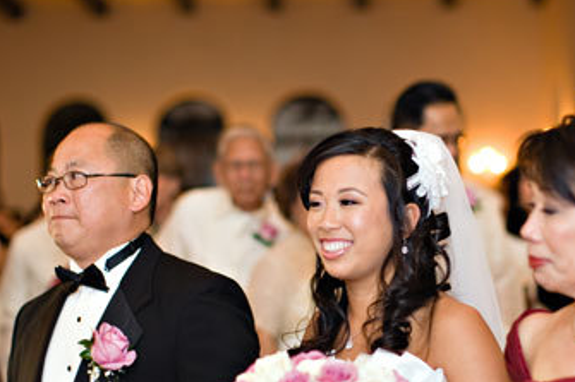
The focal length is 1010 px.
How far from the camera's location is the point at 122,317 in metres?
2.65

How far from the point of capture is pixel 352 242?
2.46m

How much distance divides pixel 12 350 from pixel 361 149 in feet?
4.02

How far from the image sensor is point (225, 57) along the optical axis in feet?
53.5

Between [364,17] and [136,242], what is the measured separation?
45.0ft

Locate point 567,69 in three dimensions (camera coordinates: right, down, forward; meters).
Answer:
(3.81, -1.66, 13.69)

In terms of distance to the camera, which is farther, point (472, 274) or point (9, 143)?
point (9, 143)

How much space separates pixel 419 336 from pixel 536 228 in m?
0.59

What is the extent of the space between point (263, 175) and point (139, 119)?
439 inches

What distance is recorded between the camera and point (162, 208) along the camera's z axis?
5.93 metres

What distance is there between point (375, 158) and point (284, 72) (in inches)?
542

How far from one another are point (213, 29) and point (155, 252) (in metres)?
13.8

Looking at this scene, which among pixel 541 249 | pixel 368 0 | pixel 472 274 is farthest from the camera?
pixel 368 0

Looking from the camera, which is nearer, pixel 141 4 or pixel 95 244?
pixel 95 244

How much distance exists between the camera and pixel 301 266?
432 cm

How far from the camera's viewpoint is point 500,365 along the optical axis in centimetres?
230

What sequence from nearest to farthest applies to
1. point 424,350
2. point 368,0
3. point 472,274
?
point 424,350
point 472,274
point 368,0

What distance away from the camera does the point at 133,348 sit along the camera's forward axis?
2609 mm

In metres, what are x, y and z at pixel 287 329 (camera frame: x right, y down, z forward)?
(0.00, 0.58, 4.21)

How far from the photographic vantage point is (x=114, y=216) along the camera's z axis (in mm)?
2776

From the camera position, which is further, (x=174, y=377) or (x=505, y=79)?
(x=505, y=79)

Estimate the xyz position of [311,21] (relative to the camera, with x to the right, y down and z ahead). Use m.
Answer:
(0.39, -2.69, 16.21)

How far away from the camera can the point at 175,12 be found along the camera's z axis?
16359mm
